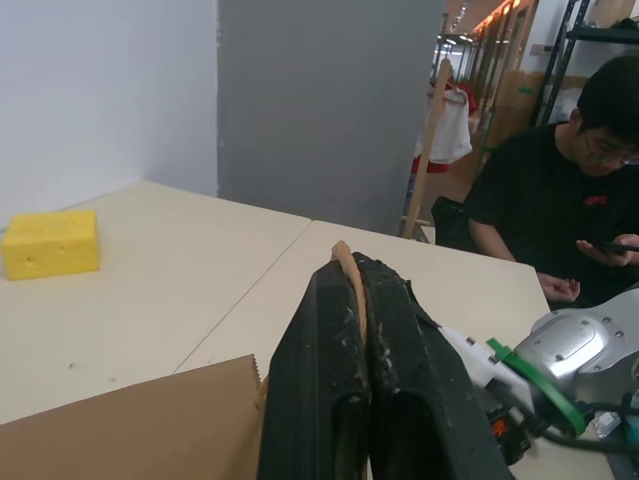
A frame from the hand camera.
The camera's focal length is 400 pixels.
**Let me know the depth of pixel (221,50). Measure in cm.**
~89.9 cm

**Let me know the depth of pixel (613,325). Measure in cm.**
~27.2 cm

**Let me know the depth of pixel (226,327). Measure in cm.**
~43.2 cm

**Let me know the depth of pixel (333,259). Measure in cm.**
~9.2 cm

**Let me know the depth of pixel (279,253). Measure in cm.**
~59.5 cm

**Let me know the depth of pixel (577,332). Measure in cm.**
~27.4 cm

